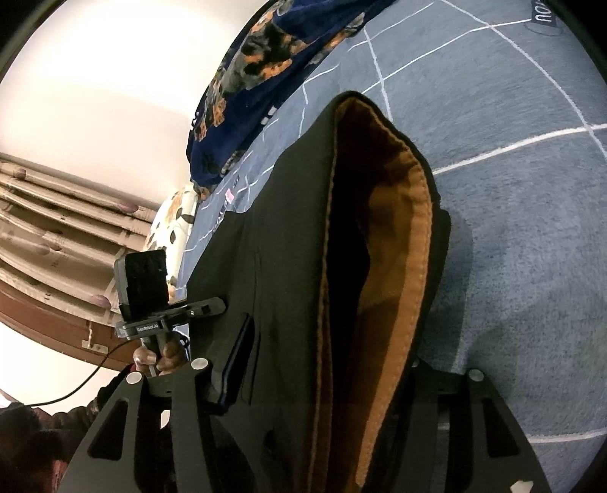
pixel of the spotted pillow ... (174, 228)
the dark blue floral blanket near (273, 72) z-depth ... 11.9 inches.
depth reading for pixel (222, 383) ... 2.8 inches.
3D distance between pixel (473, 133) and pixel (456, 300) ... 3.5 inches.
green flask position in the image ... Green flask not found.
